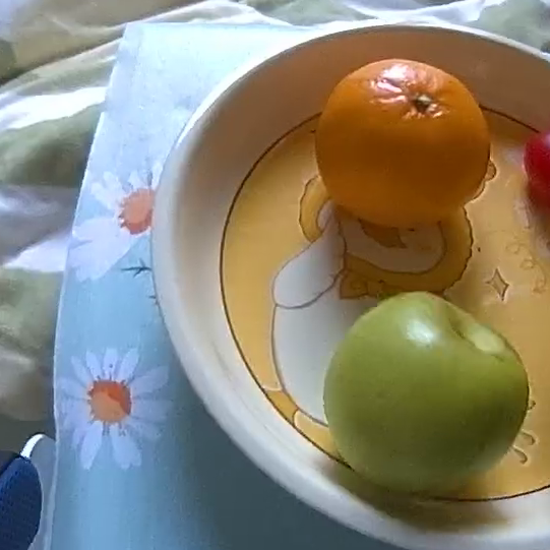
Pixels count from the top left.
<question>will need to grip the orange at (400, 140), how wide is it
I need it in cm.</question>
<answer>I'd estimate 5.7 cm.</answer>
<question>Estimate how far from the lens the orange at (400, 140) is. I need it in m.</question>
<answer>Its depth is about 0.186 m.</answer>
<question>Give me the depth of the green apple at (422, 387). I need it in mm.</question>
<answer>Around 146 mm.</answer>
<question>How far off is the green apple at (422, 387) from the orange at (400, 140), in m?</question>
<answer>I'd say 0.079 m.</answer>
